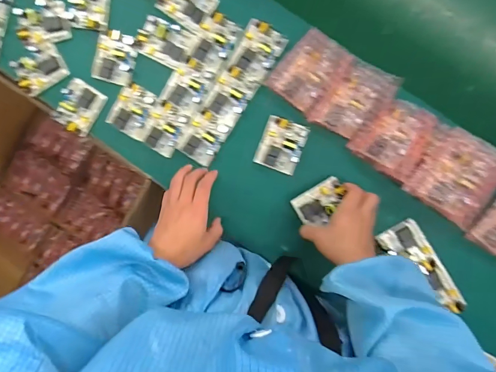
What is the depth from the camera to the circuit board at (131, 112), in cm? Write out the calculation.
Edge pixels: (145, 89), (122, 132)
Actual span across the view ≈ 8.2 cm
Span in the image = √((145 − 122)² + (132 − 89)²) = 49 px
Focal length ≈ 360 px
Distance from the camera = focal length × actual span / span in the image = 360 × 8.2 / 49 = 60.2 cm
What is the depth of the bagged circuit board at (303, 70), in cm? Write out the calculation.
Edge pixels: (333, 40), (285, 99)
Actual span across the view ≈ 11.7 cm
Span in the image = √((333 − 285)² + (99 − 40)²) = 76 px
Distance from the camera = focal length × actual span / span in the image = 360 × 11.7 / 76 = 55.4 cm
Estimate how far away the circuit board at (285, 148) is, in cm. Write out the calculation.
Edge pixels: (291, 121), (272, 169)
Actual span across the view ≈ 8.4 cm
Span in the image = √((291 − 272)² + (169 − 121)²) = 52 px
Distance from the camera = focal length × actual span / span in the image = 360 × 8.4 / 52 = 58.2 cm
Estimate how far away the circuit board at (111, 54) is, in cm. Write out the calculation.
Edge pixels: (119, 30), (107, 82)
Actual span across the view ≈ 8.7 cm
Span in the image = √((119 − 107)² + (82 − 30)²) = 53 px
Distance from the camera = focal length × actual span / span in the image = 360 × 8.7 / 53 = 59.1 cm
